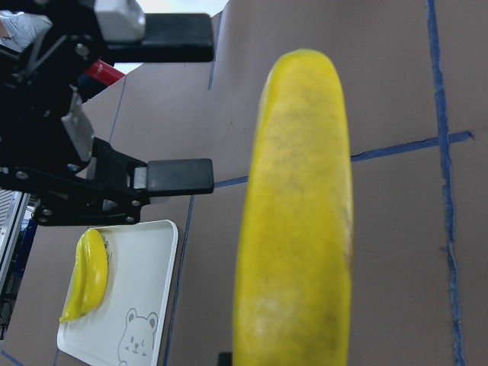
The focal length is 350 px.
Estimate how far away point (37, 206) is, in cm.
21.7
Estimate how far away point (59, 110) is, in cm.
17.3
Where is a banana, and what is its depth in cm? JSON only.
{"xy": [292, 300], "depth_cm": 10.8}
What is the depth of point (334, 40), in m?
0.495
